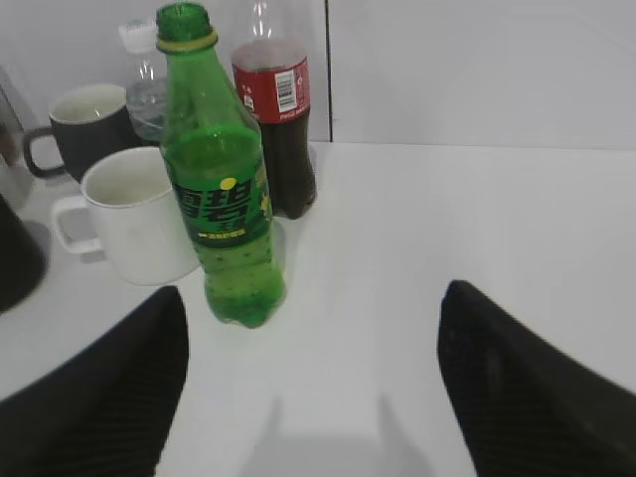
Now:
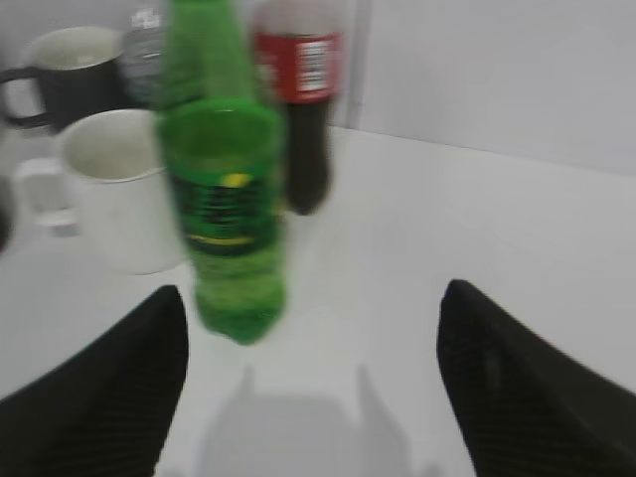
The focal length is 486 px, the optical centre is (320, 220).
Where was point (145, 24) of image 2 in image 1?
[143, 77]
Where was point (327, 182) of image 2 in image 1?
[310, 188]
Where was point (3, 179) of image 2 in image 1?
[32, 222]
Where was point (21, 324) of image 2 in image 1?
[68, 333]
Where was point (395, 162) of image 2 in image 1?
[369, 166]
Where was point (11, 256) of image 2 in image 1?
[52, 282]
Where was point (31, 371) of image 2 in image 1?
hidden
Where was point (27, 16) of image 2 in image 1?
[38, 83]
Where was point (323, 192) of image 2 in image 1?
[308, 197]
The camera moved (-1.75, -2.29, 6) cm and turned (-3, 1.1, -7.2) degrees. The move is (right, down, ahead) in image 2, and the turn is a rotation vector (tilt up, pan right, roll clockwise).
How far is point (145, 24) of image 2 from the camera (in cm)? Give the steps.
Same point in image 1: (143, 77)
Lens distortion: small
Corrected for the turn = (143, 77) rotated by (3, -1.1, 7.2) degrees = (151, 25)
Shift in x = 151 - 145 = 6 px, too small to triangulate
Depth by eye ≈ 39.8 cm
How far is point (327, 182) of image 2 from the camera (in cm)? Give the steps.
Same point in image 1: (310, 188)
Lens distortion: small
Corrected for the turn = (310, 188) rotated by (3, -1.1, 7.2) degrees = (306, 161)
Shift in x = 306 - 327 = -21 px
Pixels from centre = 306 - 320 = -14 px
Depth = (focal length × move right - pixels from centre × move ahead) / shift = (486 × (-1.75) - (-14) × 6) / (-21) = (-850.5 - (-84)) / (-21) = -766.5 / (-21) = 36.5 cm
